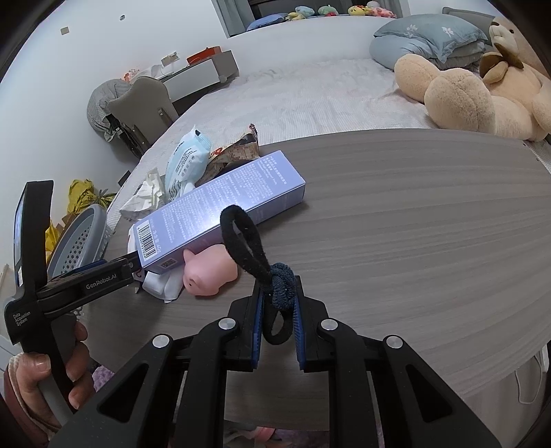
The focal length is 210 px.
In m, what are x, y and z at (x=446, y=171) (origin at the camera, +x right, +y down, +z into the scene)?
(0.188, -0.071, 0.170)

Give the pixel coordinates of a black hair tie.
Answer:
(244, 242)

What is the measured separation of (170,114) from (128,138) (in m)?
0.47

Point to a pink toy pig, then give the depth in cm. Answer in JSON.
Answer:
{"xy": [209, 271], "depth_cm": 14.9}

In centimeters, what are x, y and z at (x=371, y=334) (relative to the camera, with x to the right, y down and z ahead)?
(6.0, 6.2, 11.4)

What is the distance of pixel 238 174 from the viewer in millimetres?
173

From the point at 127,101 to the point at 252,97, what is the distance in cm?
82.3

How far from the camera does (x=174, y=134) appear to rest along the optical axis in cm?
78.7

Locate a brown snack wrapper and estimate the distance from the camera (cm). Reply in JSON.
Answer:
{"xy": [238, 152], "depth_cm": 23.9}

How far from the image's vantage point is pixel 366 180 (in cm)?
19.1

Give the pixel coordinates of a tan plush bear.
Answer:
(481, 89)

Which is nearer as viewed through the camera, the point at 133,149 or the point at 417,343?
the point at 417,343

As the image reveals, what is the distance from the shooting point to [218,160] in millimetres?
235

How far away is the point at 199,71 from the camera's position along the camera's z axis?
3.254 ft

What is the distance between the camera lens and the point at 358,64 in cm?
94.1

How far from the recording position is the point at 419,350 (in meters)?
0.10

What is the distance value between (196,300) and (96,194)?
153.0 centimetres

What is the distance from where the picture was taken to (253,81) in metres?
1.07

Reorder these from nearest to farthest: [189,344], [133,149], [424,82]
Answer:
[189,344] → [424,82] → [133,149]

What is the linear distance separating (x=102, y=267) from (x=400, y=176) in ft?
0.91

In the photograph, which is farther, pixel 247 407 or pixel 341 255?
pixel 341 255
